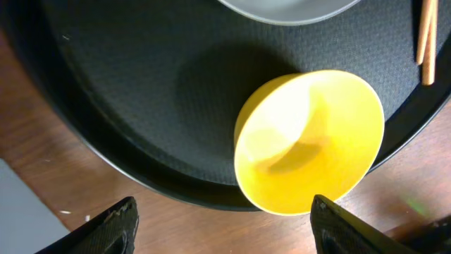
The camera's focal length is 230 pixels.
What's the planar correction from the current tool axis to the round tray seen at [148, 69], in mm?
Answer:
56 millimetres to the left; 37 millimetres up
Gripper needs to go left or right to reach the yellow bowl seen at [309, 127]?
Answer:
right
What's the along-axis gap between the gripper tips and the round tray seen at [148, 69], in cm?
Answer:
9.8 centimetres
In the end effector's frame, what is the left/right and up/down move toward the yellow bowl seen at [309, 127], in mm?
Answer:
78 millimetres to the right; 21 millimetres down
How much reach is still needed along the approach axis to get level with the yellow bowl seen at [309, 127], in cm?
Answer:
12.0 centimetres
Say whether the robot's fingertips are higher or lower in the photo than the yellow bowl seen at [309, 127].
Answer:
lower
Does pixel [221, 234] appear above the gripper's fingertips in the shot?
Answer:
no
